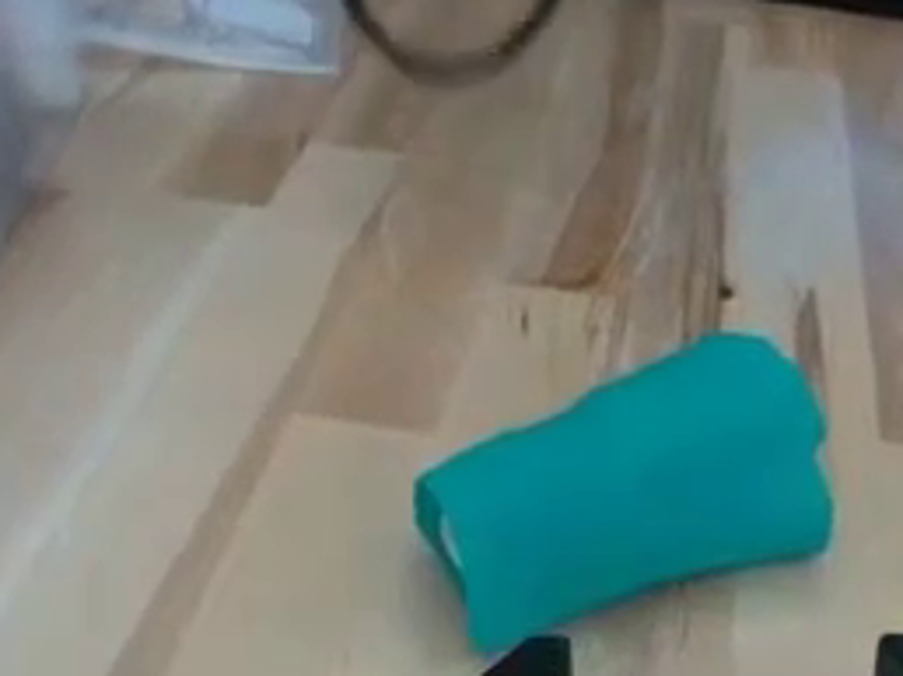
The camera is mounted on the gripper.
1. Tell me how far into the scene the teal roll sits, measured from the camera.
approx. 29.1 cm
2. The length of the teal roll is what?
approx. 10.8 cm
3. How wide is the teal roll, for grasping purposes?
approx. 5.3 cm
